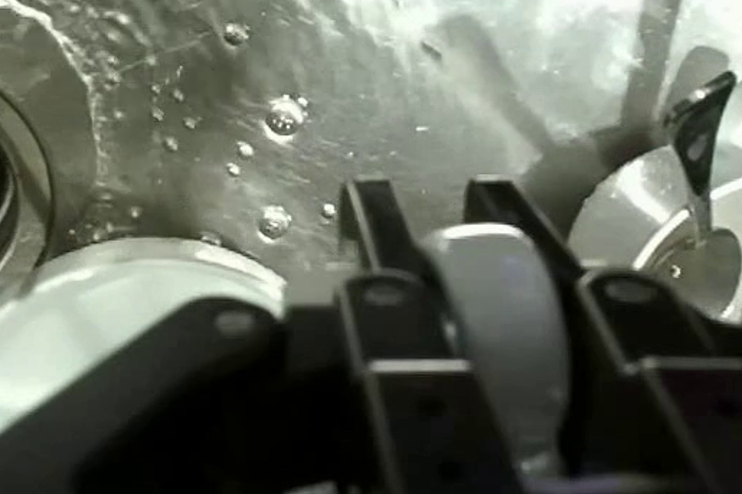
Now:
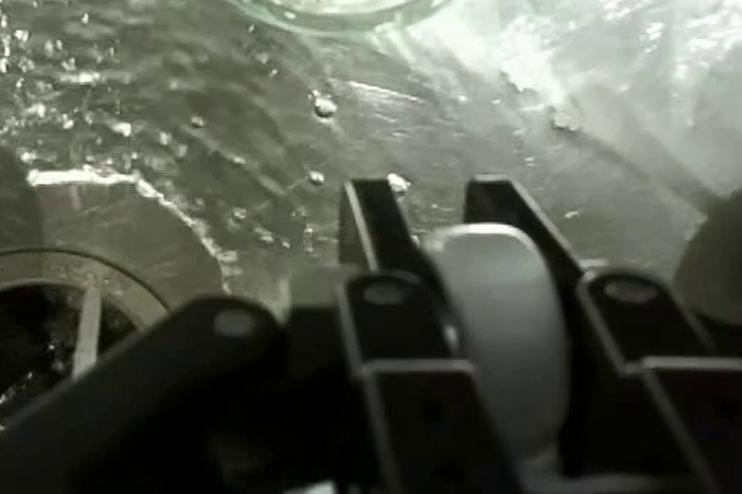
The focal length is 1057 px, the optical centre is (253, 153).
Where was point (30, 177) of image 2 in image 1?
out of view
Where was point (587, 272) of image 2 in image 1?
on the gripper
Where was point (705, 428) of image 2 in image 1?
on the gripper
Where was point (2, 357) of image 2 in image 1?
out of view
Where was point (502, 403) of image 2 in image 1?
on the gripper
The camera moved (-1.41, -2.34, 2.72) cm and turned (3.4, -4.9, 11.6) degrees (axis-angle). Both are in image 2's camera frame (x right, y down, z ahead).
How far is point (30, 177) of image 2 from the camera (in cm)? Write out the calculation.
In image 1: out of view, so can't triangulate
Depth: about 36.1 cm
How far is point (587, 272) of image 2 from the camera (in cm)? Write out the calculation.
In image 1: it moves with the camera, so can't triangulate
Depth: about 13.3 cm
